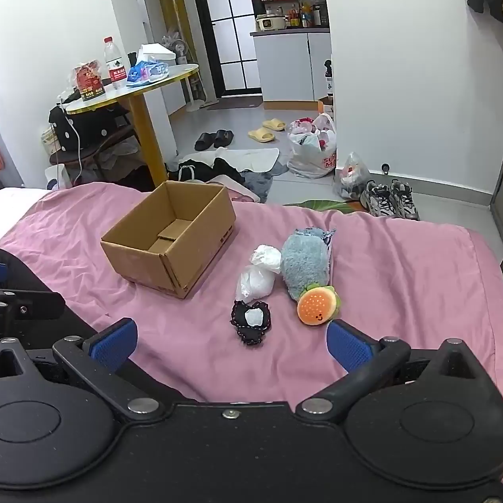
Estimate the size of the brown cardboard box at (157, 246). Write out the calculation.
True size ≈ 22.7 cm
Edges: (133, 281), (203, 184)
Apparent size = √((203 − 133)² + (281 − 184)²) = 120 px
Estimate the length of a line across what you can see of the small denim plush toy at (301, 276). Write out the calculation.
True size ≈ 6.7 cm
Edges: (283, 278), (329, 275)
Apparent size = √((329 − 283)² + (278 − 275)²) = 46 px
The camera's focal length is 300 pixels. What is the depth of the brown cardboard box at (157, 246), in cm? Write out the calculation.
Distance = focal length × true size / apparent size = 300 × 22.7 / 120 = 56.8 cm
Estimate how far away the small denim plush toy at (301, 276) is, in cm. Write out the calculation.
Distance = focal length × true size / apparent size = 300 × 6.7 / 46 = 43.7 cm
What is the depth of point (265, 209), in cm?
61.9
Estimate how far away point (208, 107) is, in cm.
293.5
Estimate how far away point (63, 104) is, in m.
1.223
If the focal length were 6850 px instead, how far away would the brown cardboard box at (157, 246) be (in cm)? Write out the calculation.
Distance = focal length × true size / apparent size = 6850 × 22.7 / 120 = 1295.8 cm
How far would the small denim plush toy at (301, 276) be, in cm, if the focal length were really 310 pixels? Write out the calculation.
Distance = focal length × true size / apparent size = 310 × 6.7 / 46 = 45.2 cm
